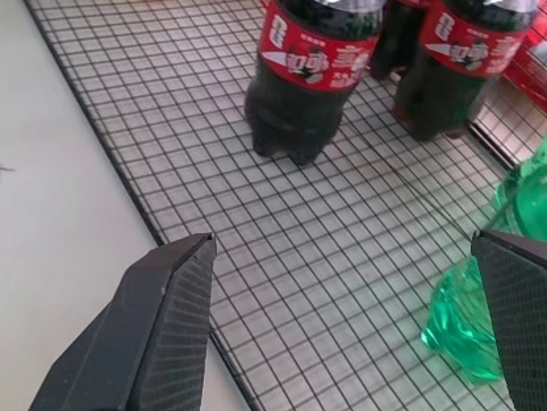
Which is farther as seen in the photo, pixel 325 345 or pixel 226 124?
pixel 226 124

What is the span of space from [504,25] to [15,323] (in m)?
0.31

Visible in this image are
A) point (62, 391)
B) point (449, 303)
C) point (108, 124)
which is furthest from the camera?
point (108, 124)

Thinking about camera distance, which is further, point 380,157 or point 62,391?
point 380,157

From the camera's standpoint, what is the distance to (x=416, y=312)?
28.7cm

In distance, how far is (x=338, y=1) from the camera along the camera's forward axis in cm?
25.5

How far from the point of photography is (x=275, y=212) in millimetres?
308

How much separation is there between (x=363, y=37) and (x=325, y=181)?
9.7cm

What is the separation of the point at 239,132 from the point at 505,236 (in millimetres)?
265

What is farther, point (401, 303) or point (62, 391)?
point (401, 303)

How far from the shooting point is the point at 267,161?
1.094 ft

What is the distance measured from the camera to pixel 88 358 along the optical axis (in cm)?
6.5

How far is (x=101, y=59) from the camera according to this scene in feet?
1.16

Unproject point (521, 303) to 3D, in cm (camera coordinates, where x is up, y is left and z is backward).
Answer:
(-1.6, -4.0, -8.1)

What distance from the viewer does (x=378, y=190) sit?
0.34m

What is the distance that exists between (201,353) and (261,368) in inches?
6.45

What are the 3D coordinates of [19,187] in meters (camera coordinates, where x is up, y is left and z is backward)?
(0.009, 0.134, -0.279)

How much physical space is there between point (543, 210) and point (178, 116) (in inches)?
8.96

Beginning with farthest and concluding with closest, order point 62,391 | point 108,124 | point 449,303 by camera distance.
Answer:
point 108,124 > point 449,303 > point 62,391

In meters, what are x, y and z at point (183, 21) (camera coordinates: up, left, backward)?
(0.140, 0.068, -0.402)

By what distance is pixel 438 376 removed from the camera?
26.6 centimetres

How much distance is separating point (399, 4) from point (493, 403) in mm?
261

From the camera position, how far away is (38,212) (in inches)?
10.73
